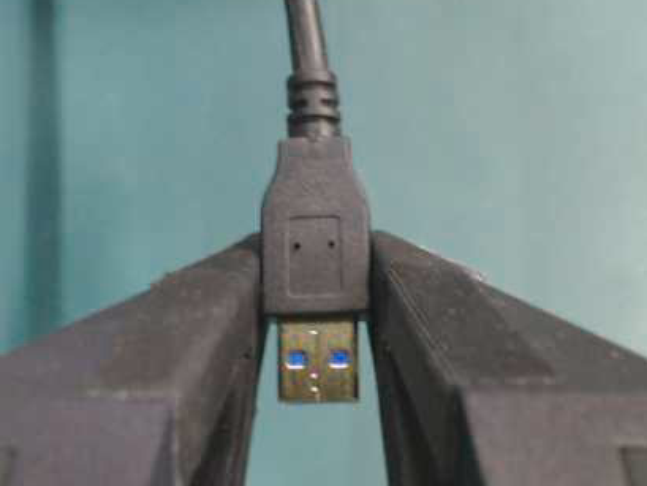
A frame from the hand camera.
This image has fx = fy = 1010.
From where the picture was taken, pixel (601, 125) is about 24.0 centimetres away.
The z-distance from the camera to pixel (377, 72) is 22.7 centimetres.
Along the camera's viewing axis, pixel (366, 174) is 22.5 centimetres out.
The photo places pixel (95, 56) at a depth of 21.1 centimetres.
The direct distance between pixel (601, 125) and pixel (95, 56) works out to 11.8 centimetres.
